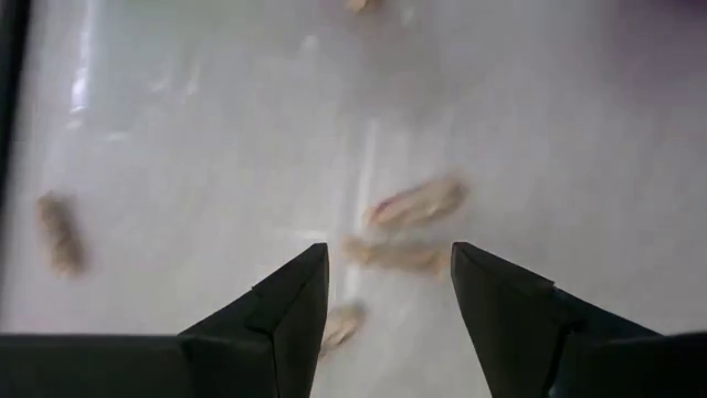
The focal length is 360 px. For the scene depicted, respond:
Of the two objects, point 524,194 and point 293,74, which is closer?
point 524,194

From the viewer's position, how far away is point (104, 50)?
1.157ft

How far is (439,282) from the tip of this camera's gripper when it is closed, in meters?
0.17

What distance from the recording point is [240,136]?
31.3cm

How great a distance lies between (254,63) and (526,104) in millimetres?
225

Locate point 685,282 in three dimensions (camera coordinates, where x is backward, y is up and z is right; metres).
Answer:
(-0.231, -0.052, 0.215)

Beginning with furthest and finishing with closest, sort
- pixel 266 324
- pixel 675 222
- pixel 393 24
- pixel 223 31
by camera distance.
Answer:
pixel 223 31 → pixel 393 24 → pixel 675 222 → pixel 266 324

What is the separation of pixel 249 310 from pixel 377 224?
21.8cm

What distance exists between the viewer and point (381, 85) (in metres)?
0.28

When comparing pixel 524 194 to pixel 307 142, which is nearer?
pixel 524 194

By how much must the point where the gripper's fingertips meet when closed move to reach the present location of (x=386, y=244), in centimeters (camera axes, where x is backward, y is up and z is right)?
(-16.9, -1.4, 1.3)

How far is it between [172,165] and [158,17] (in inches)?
5.73

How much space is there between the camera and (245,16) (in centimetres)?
31.7

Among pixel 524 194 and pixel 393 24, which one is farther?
pixel 393 24

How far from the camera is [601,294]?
0.794 feet

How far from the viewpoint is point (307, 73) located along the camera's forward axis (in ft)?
0.99

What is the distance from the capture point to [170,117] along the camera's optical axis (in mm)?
330

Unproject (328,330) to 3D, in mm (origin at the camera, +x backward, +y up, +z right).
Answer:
(-268, -95, -21)

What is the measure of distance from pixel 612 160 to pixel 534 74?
3.19 inches

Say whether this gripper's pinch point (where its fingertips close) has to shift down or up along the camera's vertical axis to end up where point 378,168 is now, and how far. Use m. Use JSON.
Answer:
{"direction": "up", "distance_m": 0.046}

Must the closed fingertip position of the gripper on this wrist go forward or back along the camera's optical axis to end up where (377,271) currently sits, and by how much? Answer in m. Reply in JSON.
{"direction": "forward", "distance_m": 0.169}

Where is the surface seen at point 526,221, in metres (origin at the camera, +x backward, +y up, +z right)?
(-0.255, -0.013, 0.122)

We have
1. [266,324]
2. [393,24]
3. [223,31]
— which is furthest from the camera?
[223,31]

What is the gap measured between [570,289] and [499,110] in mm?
136

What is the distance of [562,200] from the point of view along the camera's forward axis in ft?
0.82

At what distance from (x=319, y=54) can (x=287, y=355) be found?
0.28 meters

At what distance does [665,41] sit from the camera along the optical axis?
0.786ft
